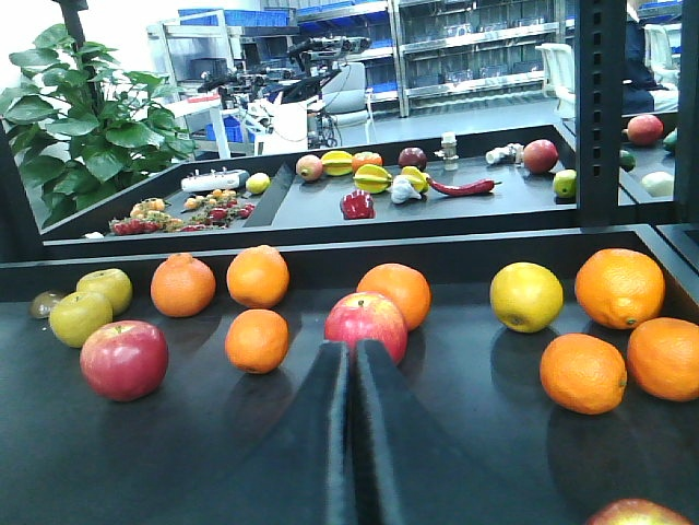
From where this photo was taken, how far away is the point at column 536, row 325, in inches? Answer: ~25.6 inches
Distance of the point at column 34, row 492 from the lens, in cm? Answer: ~53.1 centimetres
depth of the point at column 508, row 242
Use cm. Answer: ~79.8 centimetres
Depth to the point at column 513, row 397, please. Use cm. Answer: ~56.7 centimetres
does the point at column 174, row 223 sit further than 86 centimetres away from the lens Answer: yes
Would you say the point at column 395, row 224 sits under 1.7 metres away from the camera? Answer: yes
